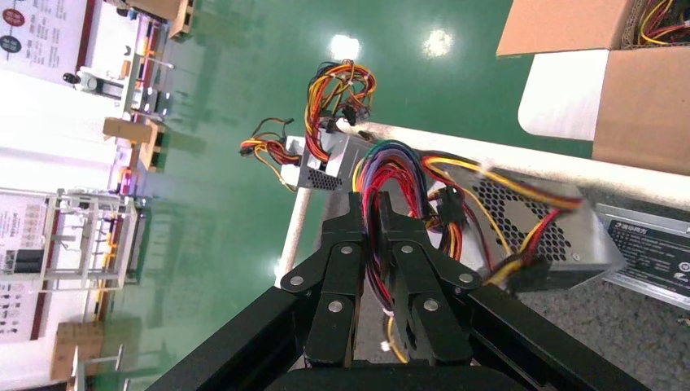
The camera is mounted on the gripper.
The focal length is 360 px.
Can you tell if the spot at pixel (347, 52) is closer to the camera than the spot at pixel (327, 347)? No.
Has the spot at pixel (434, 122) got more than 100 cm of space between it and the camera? Yes.
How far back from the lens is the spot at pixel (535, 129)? 64.8 cm.
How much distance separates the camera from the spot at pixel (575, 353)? 8.0 cm.
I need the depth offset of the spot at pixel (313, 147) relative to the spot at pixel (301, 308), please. 41.8 cm.
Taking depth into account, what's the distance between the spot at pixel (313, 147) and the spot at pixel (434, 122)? 117.2 cm.
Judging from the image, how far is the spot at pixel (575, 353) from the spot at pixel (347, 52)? 214.4 cm.
